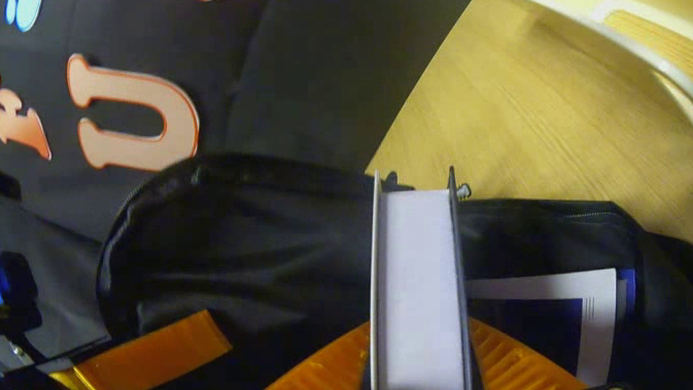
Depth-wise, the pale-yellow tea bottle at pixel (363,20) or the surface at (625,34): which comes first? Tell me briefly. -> I don't see the pale-yellow tea bottle anywhere in the frame.
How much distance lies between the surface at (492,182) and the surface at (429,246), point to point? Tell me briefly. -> Close to 0.268 m.
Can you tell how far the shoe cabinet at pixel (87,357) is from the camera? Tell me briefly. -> I don't see the shoe cabinet anywhere in the frame.
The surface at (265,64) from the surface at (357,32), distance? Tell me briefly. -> Looks like 0.165 m.
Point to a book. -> (419,320)
